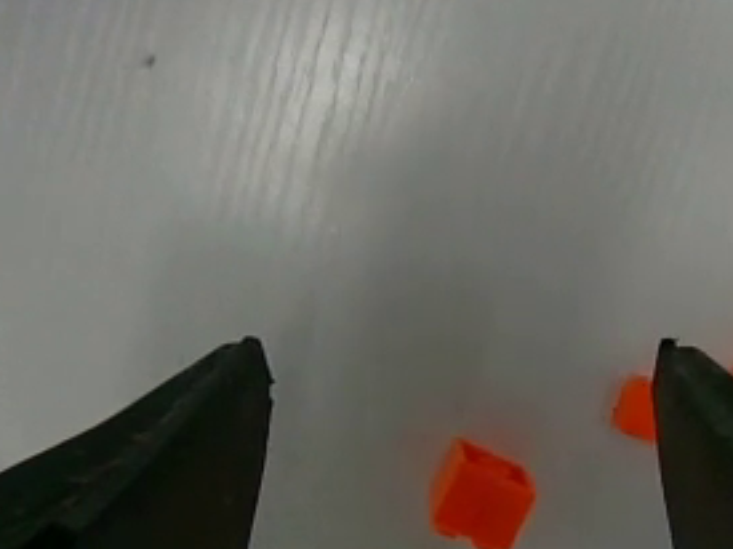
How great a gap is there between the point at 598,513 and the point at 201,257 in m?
0.092

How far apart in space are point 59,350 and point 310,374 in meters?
0.047

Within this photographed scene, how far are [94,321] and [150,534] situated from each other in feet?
0.337

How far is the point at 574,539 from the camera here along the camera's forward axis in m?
0.206

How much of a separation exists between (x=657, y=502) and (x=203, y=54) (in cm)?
12.4

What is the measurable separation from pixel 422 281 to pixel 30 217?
2.89 inches

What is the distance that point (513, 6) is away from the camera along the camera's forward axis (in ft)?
0.641

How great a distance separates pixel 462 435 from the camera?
0.205 m

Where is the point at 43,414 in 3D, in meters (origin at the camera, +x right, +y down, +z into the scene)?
(-0.060, 0.026, 0.206)

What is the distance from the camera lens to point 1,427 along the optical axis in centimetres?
20.6

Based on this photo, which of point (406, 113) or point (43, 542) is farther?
point (406, 113)

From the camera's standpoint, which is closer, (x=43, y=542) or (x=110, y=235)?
(x=43, y=542)

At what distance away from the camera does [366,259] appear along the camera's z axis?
20.1 centimetres

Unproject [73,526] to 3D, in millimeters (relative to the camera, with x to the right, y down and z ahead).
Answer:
(-23, 20, 89)

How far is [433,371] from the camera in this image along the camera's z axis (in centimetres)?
20.3

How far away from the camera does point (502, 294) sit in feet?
0.661

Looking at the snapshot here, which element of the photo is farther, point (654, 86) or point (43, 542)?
point (654, 86)

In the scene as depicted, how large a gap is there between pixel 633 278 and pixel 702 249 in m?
0.015

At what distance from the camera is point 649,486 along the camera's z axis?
0.672 ft

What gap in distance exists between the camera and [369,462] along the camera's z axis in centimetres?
20.6

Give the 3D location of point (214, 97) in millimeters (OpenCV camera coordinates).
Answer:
(-28, -33, 199)
